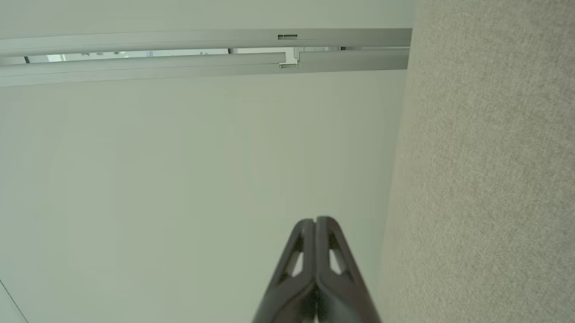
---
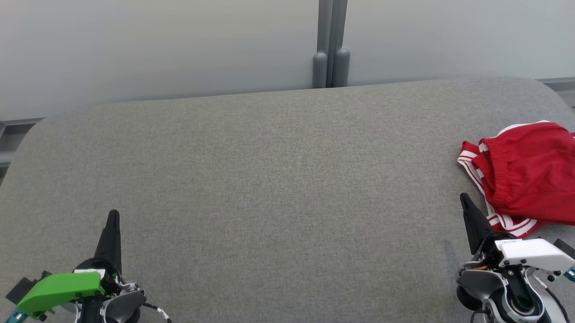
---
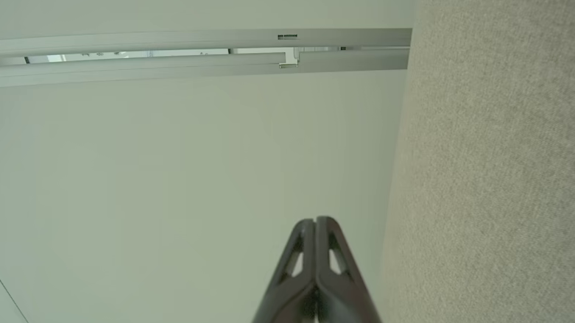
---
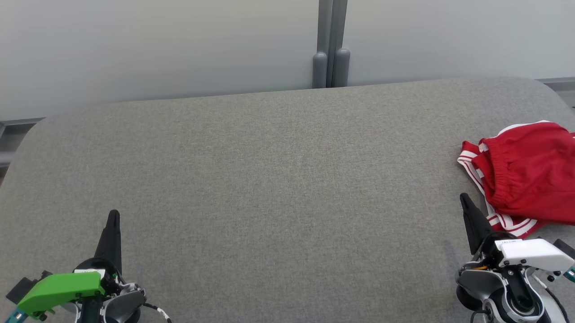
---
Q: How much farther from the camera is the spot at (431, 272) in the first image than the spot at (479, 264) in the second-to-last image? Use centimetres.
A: 7.8 centimetres.
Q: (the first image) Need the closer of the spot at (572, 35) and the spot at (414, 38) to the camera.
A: The spot at (572, 35).
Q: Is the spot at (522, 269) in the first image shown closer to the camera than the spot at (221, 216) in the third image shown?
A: Yep.
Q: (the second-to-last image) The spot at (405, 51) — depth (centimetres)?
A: 69.8 centimetres.
